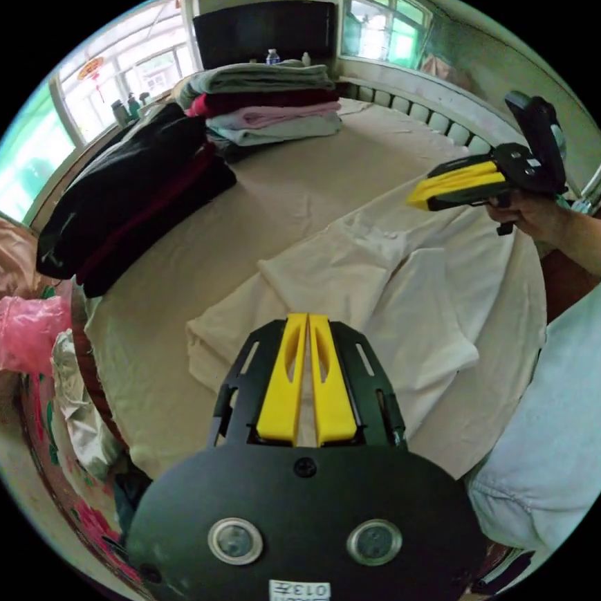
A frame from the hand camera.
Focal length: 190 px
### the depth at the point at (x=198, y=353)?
It's about 0.238 metres away.

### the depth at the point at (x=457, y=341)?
It's about 0.227 metres away.

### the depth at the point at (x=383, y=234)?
It's about 0.310 metres away.

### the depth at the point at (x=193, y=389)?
It's about 0.231 metres away.

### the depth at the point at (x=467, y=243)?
It's about 0.301 metres away.

